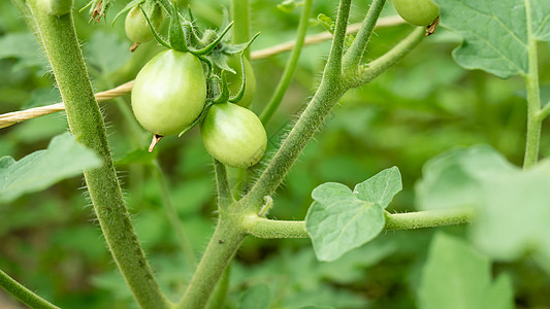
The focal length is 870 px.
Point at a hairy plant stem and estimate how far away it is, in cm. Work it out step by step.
Position in the image: (391, 222)
Opposite edges: (247, 231), (474, 216)
Span in the image = sqrt((474 - 247)**2 + (231 - 216)**2) = 227 px
Real span ~ 11.2 cm
Distance = focal length * real span / span in the image = 870 * 11.2 / 227 = 42.9 cm
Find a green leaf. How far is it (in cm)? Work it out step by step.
Position in the image: (458, 177)
Opposite edges: (416, 198), (502, 156)
Span in the image = sqrt((502 - 416)**2 + (198 - 156)**2) = 96 px
Real span ~ 3.6 cm
Distance = focal length * real span / span in the image = 870 * 3.6 / 96 = 32.6 cm
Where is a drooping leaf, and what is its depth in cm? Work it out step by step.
Position in the image: (341, 220)
Opposite edges: (306, 229), (383, 210)
Span in the image = sqrt((383 - 306)**2 + (229 - 210)**2) = 79 px
Real span ~ 3.6 cm
Distance = focal length * real span / span in the image = 870 * 3.6 / 79 = 39.6 cm
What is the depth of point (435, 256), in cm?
47.9
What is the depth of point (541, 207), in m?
0.300
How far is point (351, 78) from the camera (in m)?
0.476
